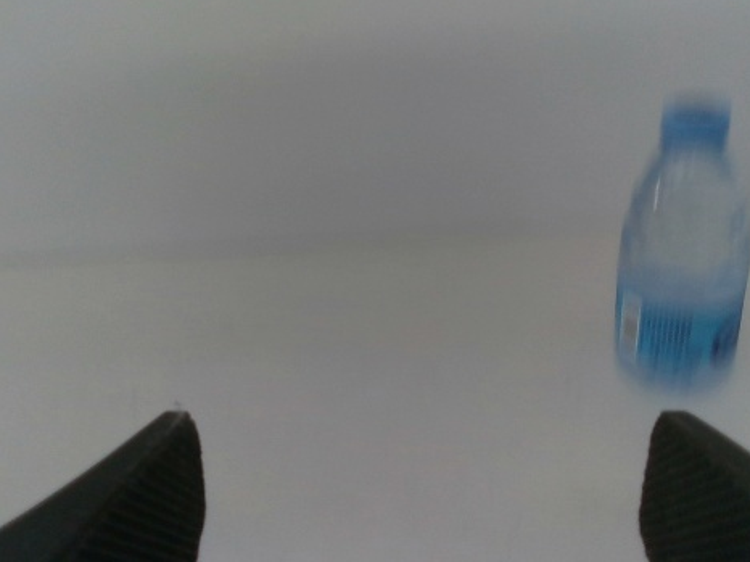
How far sideways must you move the gripper to be aligned with the blue cap at x=694, y=126?
[A] right by 13.8 centimetres
[B] left by 13.8 centimetres
Answer: A
After going 40 centimetres forward, am I still short of the blue cap at x=694, y=126?
[A] No
[B] Yes
Answer: A
How much should the hand move up or down, in its own frame, to line up with the blue cap at x=694, y=126 in centimetres?
Answer: up by 1.5 centimetres
